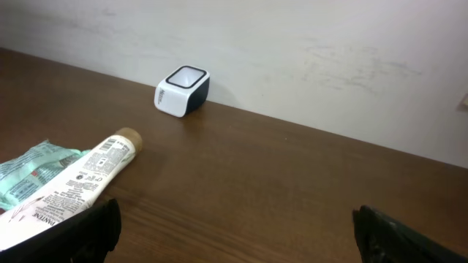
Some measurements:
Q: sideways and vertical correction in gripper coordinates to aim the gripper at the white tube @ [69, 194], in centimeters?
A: left: 18.5 / down: 10.5
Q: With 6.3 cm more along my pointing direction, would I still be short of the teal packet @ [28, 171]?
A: yes
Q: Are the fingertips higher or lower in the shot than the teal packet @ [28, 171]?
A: lower
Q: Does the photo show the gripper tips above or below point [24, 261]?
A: above
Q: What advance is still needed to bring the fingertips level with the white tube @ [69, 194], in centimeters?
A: 13.9
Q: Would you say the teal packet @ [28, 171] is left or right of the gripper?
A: left
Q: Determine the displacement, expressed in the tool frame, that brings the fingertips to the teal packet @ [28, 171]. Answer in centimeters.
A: left: 23.6 / down: 8.4 / forward: 15.3
